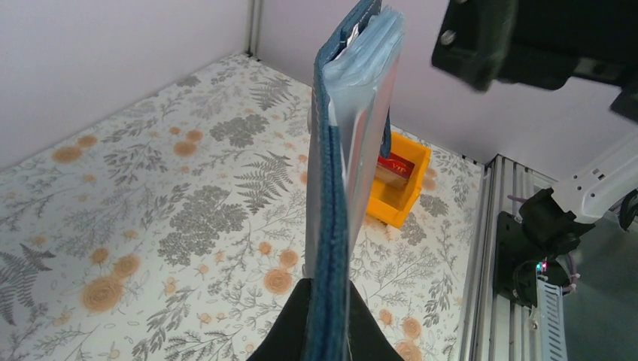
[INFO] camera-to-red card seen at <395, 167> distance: 63.6 centimetres
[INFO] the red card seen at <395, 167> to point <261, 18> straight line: 55.8 centimetres
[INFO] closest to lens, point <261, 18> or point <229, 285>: Point <229, 285>
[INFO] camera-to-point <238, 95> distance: 74.6 centimetres
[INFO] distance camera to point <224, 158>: 60.4 centimetres
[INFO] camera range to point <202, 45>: 75.5 centimetres
